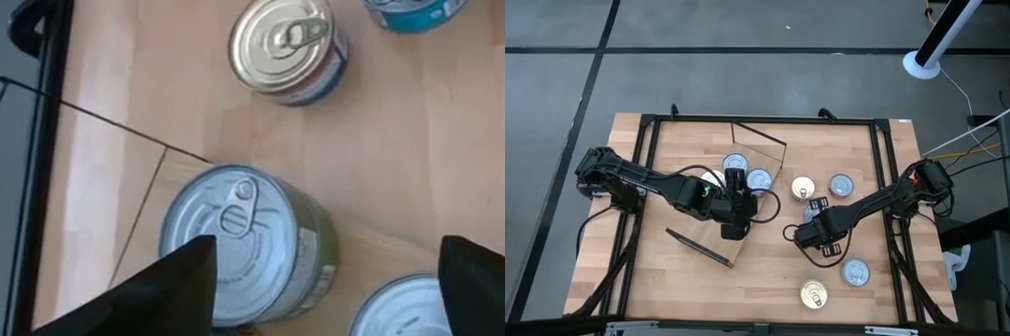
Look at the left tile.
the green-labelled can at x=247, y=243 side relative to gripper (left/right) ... left
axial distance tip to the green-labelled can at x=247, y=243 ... 5.1 inches
